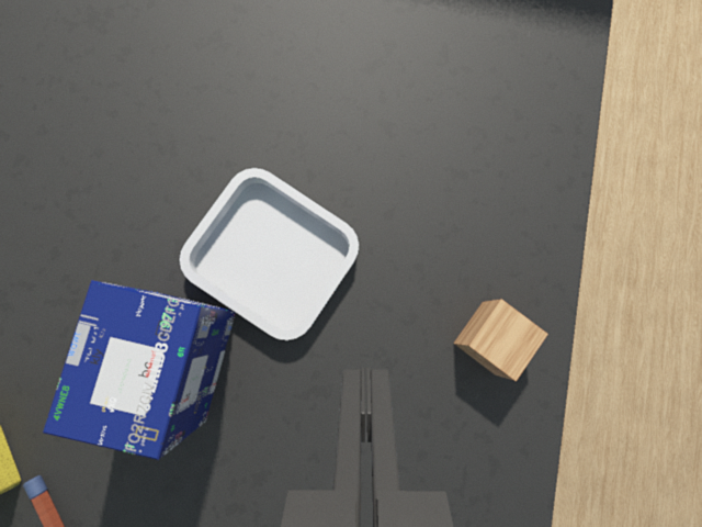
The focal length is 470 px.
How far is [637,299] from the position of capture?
4.251 ft

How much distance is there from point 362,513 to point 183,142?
26.9cm

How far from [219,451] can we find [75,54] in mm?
285

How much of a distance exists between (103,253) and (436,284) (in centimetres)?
22.0

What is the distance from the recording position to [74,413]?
0.700 ft

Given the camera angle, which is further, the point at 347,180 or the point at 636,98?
the point at 636,98

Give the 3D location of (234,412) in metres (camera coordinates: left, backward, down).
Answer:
(0.074, -0.300, 0.095)

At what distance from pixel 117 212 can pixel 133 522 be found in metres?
0.195

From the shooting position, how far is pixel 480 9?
34.6cm

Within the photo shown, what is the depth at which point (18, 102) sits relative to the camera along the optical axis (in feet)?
1.044

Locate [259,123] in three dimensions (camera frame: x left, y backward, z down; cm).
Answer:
(6.3, -32.6, -9.7)

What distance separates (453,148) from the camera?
0.331m

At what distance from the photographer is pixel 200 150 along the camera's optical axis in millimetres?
321

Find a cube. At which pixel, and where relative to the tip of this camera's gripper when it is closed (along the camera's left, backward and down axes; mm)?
(500, 338), offset (-83, -91, -2)

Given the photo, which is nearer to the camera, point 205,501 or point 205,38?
point 205,501

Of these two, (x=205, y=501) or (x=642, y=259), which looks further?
(x=642, y=259)

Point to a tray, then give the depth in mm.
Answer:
[269, 254], 311 mm

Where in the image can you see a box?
(138,370)

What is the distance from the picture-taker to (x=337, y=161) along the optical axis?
325mm

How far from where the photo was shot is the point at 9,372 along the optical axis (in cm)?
29.6
